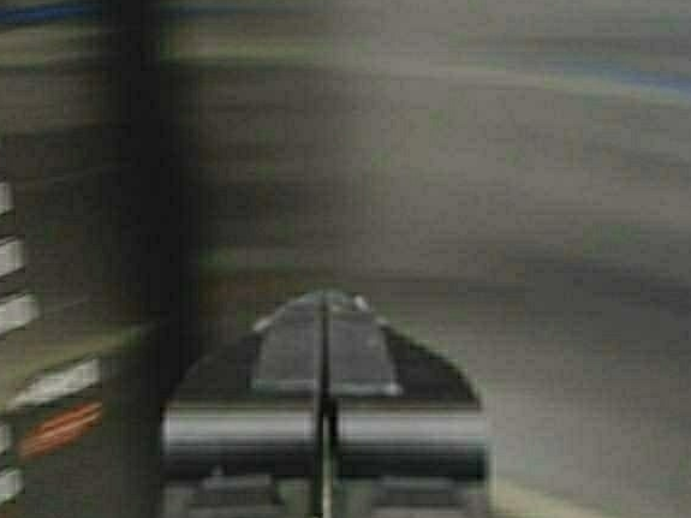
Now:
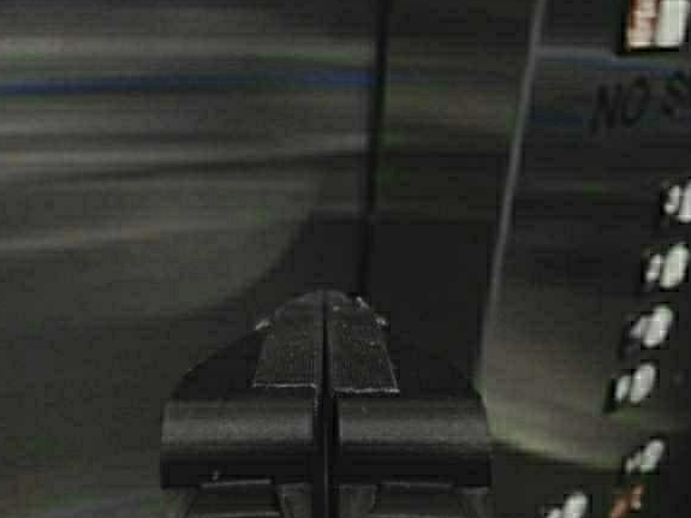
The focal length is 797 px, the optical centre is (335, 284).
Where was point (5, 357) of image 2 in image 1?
out of view
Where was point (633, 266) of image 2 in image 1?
out of view
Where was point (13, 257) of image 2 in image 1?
out of view
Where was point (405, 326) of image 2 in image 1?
out of view
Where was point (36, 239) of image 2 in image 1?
out of view
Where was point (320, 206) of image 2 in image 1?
out of view
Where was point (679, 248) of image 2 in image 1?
out of view
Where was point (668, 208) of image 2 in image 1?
out of view
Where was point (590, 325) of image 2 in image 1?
out of view
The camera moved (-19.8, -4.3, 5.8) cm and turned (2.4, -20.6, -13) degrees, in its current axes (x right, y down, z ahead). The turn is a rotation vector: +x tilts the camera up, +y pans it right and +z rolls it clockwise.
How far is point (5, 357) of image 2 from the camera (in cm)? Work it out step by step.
In image 1: out of view, so can't triangulate
Estimated depth ≈ 26.6 cm
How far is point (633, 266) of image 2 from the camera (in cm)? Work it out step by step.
In image 1: out of view, so can't triangulate
Estimated depth ≈ 36.0 cm
